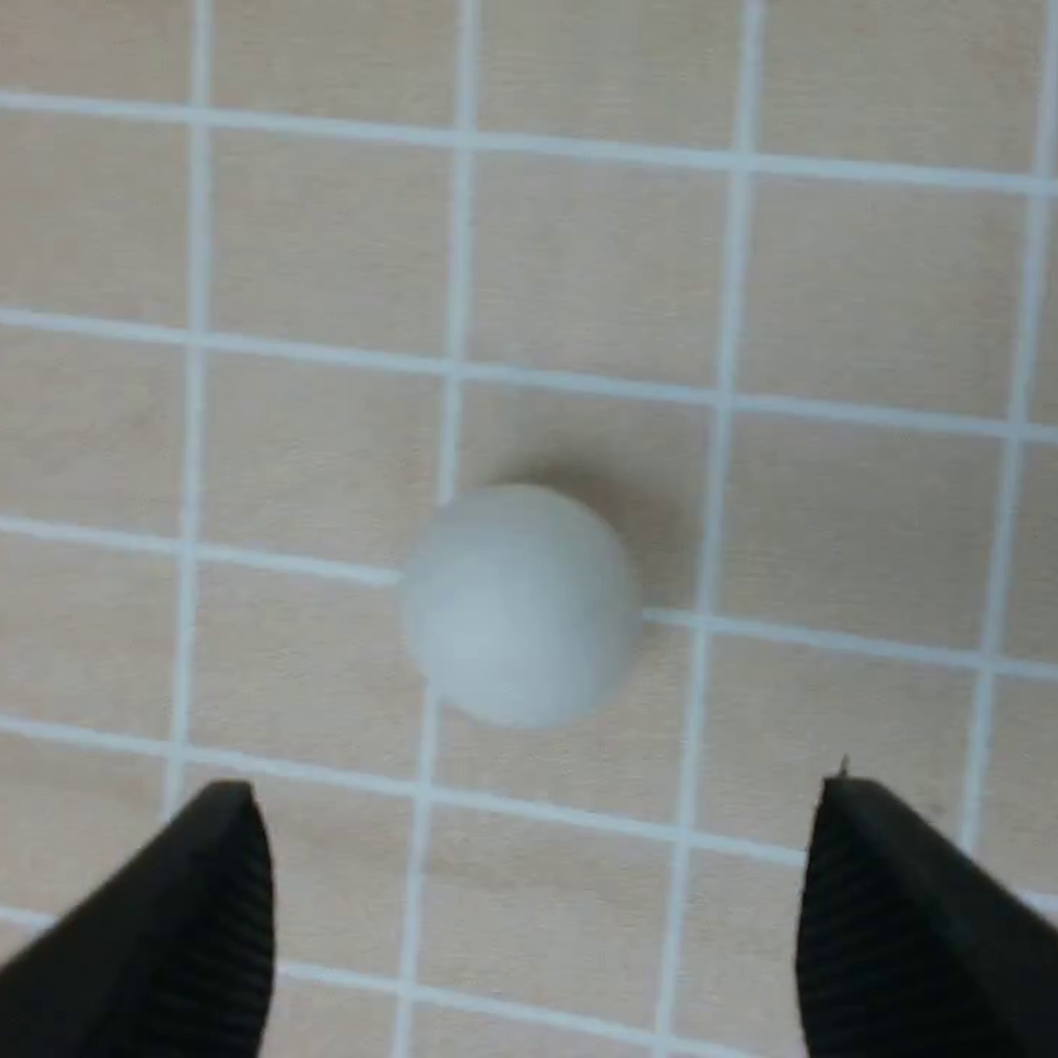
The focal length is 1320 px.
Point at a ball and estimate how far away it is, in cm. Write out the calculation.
Location: (523, 619)
Edges: (521, 485), (521, 728)
Size in pixels = 728 - 485 = 243 px
True size: about 4.4 cm
Depth = focal length * true size / size in pixels = 1320 * 4.4 / 243 = 23.9 cm
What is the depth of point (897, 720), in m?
0.23
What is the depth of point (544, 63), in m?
0.23
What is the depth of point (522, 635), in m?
0.24
